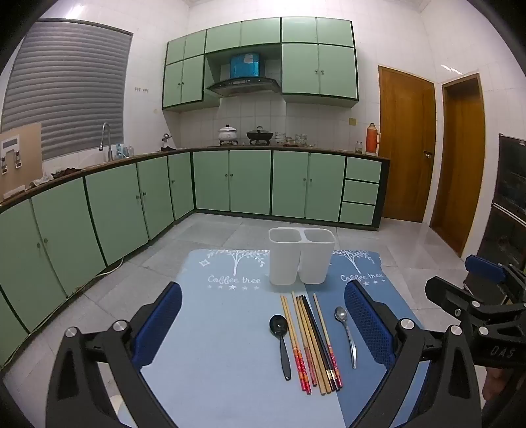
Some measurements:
Input: How wide is the white two-compartment utensil holder near (307,247), so I know how far to open the claw, in inches?
Output: 5.6
Input: What distance is there between the silver spoon near (340,314) and the black spoon near (278,324), in inches?
Output: 5.4
Input: In this picture, how far from the camera is the white two-compartment utensil holder near (307,247), in inches?
Output: 17.1
